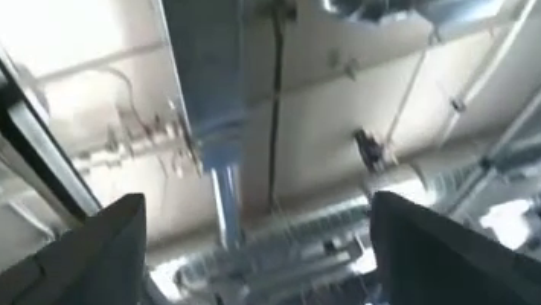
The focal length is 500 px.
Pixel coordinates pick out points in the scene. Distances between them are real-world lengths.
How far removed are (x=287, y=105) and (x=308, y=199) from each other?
5.006 feet

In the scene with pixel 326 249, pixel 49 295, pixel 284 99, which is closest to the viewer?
pixel 49 295

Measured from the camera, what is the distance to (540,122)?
4.746 meters

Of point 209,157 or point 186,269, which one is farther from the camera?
point 186,269

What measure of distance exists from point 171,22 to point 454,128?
3.216 metres

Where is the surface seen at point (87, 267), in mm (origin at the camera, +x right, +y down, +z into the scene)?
(-26, 16, 68)

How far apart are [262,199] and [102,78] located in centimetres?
219.3

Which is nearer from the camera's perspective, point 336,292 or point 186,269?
point 186,269

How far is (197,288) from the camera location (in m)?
4.796

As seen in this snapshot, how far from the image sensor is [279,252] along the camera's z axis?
16.083 feet

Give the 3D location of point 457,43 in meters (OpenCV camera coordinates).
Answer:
(1.286, -0.760, 3.554)

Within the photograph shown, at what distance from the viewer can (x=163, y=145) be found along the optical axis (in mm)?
3088

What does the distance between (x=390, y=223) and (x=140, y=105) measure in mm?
2764

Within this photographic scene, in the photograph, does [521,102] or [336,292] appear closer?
[521,102]

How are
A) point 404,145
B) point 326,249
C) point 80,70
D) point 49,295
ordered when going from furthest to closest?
point 326,249 → point 404,145 → point 80,70 → point 49,295

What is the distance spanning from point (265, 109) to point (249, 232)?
1674mm

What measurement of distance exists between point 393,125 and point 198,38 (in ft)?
7.928

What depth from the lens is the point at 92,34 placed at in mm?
2227

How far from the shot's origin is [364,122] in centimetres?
395.3

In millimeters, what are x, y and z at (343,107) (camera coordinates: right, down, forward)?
(516, -329, 3652)

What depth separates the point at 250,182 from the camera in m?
4.060

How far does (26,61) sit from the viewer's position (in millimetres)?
2178

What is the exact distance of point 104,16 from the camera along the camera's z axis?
7.129ft
